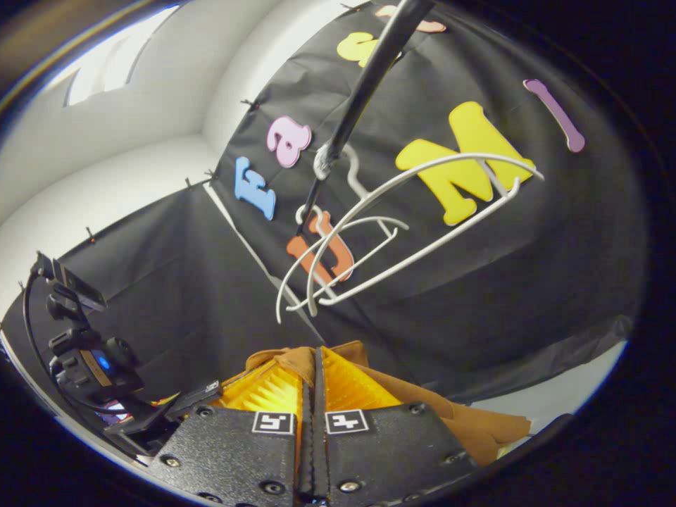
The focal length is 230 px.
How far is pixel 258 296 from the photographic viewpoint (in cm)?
100.5

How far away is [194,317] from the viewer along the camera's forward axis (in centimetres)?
96.9

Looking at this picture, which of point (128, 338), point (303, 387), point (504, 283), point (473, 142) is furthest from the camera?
point (128, 338)

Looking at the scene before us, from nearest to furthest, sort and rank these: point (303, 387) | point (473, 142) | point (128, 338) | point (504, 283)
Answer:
point (303, 387) → point (473, 142) → point (504, 283) → point (128, 338)

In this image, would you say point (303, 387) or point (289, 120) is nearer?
point (303, 387)

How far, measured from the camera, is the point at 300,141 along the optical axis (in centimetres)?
79.8

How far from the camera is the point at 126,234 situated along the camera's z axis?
78.0 cm

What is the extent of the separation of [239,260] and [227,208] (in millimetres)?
421

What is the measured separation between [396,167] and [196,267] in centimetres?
102.8

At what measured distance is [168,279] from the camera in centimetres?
95.0

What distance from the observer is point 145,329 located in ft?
2.666

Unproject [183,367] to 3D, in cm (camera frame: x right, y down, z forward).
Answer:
(-80.0, 69.2, 84.9)

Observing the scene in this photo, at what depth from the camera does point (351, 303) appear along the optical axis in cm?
95.1

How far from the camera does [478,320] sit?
26.54 inches

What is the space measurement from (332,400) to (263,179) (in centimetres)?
106.1

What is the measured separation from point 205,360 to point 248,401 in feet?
4.169

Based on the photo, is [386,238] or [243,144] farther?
[243,144]

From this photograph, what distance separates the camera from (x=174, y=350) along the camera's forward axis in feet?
2.849

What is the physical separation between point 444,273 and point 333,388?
0.701 metres

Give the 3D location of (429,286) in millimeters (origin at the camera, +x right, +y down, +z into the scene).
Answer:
(323, 126, 738)

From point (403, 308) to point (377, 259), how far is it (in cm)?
23.8

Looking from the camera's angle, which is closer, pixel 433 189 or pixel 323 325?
pixel 433 189

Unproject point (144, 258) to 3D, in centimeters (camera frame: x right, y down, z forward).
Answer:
(-100.1, 2.4, 86.5)
